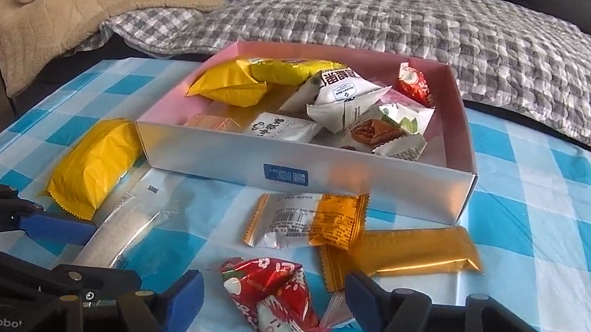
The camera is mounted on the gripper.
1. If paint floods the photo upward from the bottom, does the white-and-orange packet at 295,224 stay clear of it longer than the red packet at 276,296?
Yes
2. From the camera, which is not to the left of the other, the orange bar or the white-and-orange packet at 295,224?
The orange bar
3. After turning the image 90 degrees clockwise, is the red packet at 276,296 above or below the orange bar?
Above
